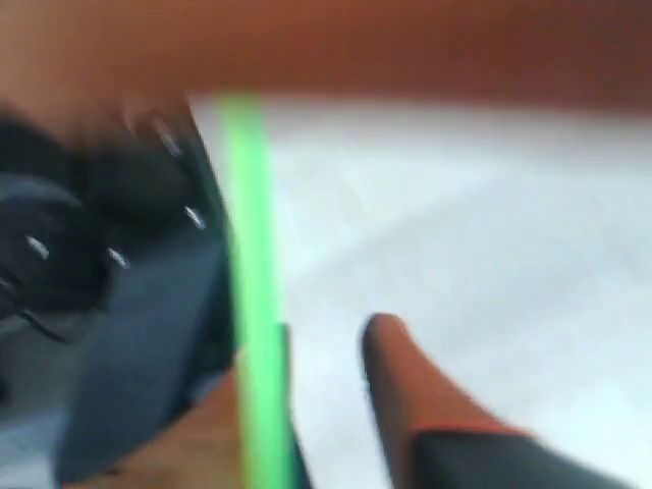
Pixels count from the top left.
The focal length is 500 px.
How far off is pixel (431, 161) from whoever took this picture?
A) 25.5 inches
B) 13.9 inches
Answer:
B) 13.9 inches
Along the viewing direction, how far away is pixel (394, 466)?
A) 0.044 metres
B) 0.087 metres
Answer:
B) 0.087 metres
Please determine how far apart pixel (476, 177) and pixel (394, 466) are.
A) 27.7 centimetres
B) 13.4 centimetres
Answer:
A) 27.7 centimetres
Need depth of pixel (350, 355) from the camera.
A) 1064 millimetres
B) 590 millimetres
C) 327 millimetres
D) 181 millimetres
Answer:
C) 327 millimetres
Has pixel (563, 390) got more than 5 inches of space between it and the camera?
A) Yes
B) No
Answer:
A) Yes
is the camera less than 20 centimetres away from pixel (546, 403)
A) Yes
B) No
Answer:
B) No
